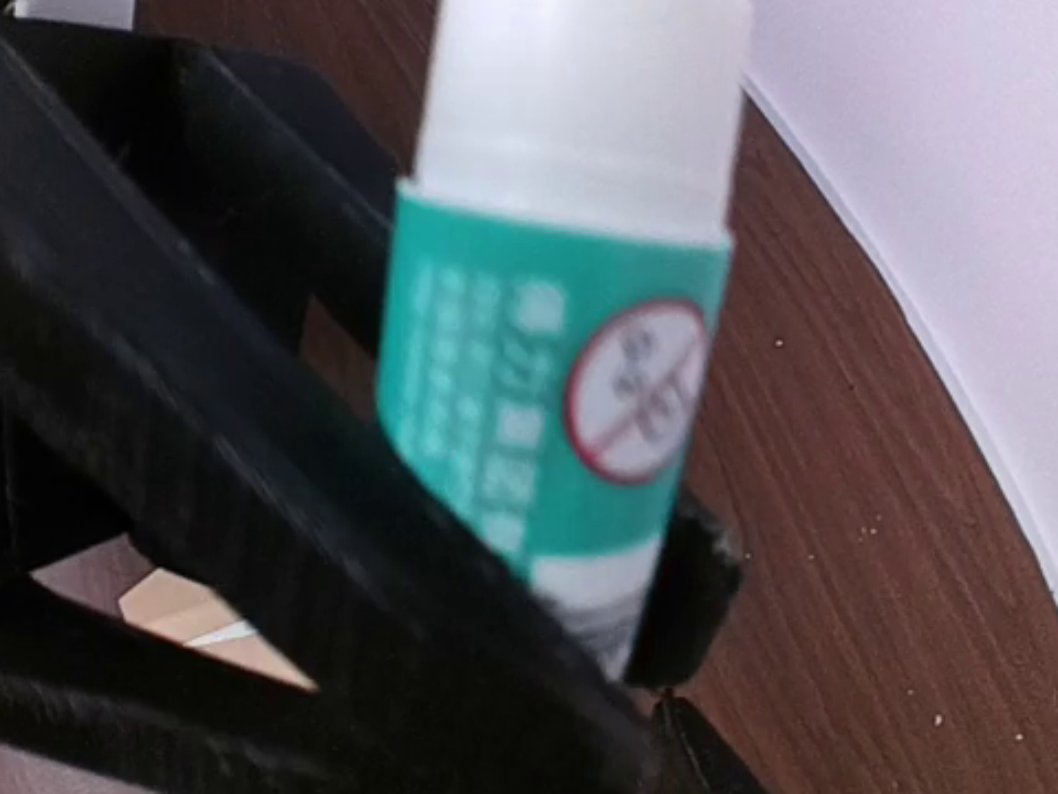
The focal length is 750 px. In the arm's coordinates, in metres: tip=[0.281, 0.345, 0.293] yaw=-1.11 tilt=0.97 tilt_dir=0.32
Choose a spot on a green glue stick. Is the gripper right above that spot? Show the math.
Green glue stick: pixel (558, 245)
Going straight down, the gripper lands at: (386, 742)
Error right in the image: about -0.011 m (measured in the arm's xy plane; from this camera angle, the point appears right of the landing spot)
Error up in the image: about 0.022 m
Image right, in the arm's axes = (cos(yaw), sin(yaw)) = (cos(-1.11), sin(-1.11)) = (0.445, -0.896)
Image up, in the arm's axes = (-sin(yaw), cos(yaw)) = (0.896, 0.445)
Move = error right * image right + error up * image up = -0.011 * (0.445, -0.896) + 0.022 * (0.896, 0.445) = (0.015, 0.020) m
Goal = tip + move = (0.281, 0.345) + (0.015, 0.020) = (0.296, 0.365) m
Length of the move = sqrt(0.015^2 + 0.020^2) = 0.025 m
Lined up (within 0.02 m)? 0.025 >= 0.02, so no
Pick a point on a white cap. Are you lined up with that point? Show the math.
White cap: pixel (585, 100)
Going straight down, the gripper lands at: (386, 742)
Error right in the image: about -0.011 m (measured in the arm's xy plane; from this camera angle, the point appears right of the landing spot)
Error up in the image: about 0.028 m
Image right, in the arm's axes = (cos(yaw), sin(yaw)) = (cos(-1.11), sin(-1.11)) = (0.445, -0.896)
Image up, in the arm's axes = (-sin(yaw), cos(yaw)) = (0.896, 0.445)
Move = error right * image right + error up * image up = -0.011 * (0.445, -0.896) + 0.028 * (0.896, 0.445) = (0.020, 0.022) m
Goal = tip + move = (0.281, 0.345) + (0.020, 0.022) = (0.301, 0.367) m
Length of the move = sqrt(0.020^2 + 0.022^2) = 0.030 m
Lined up (within 0.02 m)? 0.030 >= 0.02, so no
